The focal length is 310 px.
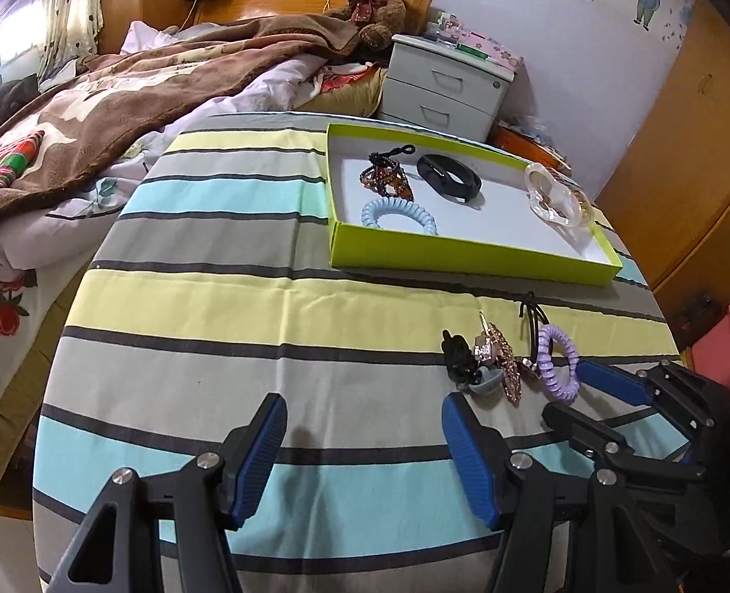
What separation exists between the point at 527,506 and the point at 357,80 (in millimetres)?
1069

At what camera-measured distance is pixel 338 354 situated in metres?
0.156

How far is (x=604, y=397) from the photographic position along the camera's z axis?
0.567 ft

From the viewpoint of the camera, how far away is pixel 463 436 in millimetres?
87

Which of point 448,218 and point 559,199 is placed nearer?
point 448,218

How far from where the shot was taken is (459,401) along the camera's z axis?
0.103 metres

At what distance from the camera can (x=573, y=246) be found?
0.276 meters

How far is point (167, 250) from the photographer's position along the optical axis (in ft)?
0.572

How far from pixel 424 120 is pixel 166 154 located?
91.3cm

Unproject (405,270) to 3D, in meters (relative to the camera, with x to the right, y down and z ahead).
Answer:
(0.026, -0.017, 0.200)

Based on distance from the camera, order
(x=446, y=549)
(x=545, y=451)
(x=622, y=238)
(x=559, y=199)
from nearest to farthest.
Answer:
(x=446, y=549)
(x=545, y=451)
(x=559, y=199)
(x=622, y=238)

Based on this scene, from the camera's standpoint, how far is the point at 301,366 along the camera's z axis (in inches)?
5.83

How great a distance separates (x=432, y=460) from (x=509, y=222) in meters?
0.224

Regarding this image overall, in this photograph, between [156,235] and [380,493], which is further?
[156,235]

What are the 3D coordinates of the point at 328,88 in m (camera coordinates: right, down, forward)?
(-0.103, -0.597, 0.745)

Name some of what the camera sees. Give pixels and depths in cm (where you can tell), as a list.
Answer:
- brown blanket (139, 101): 40.3 cm
- green box (469, 258): 19.4 cm
- wooden wardrobe (696, 171)
- purple coil hair tie (558, 362)
- white nightstand (444, 96): 83.6 cm
- clear bangle (558, 200)

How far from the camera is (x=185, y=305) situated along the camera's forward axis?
15.4 cm

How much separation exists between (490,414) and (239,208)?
0.698 ft
